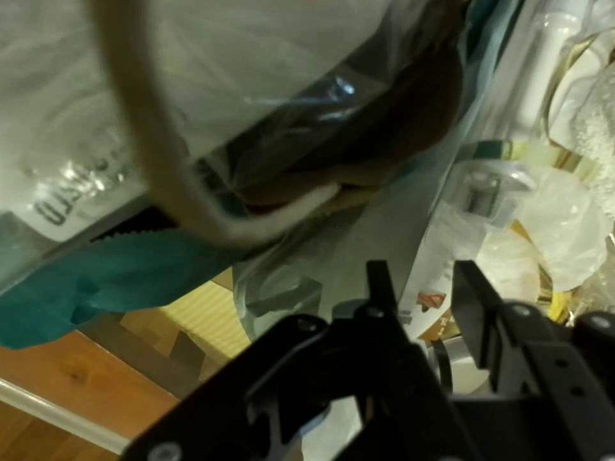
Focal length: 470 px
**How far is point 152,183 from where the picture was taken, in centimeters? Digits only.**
11.8

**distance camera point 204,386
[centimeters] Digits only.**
9.9

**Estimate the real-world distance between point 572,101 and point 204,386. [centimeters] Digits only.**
17.8

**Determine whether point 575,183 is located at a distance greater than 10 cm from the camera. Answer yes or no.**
yes

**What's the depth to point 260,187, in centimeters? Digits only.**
12.7

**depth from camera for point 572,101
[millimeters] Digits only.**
186

